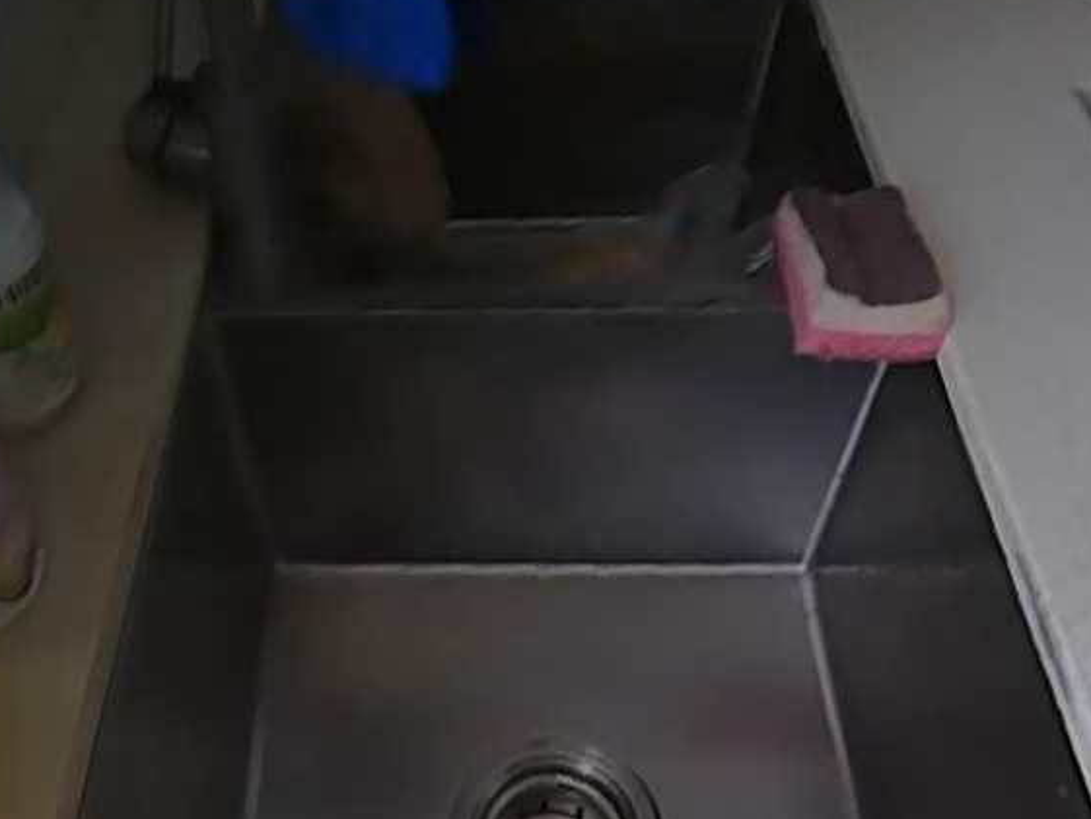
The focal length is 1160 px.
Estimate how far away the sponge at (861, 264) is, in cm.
55.7
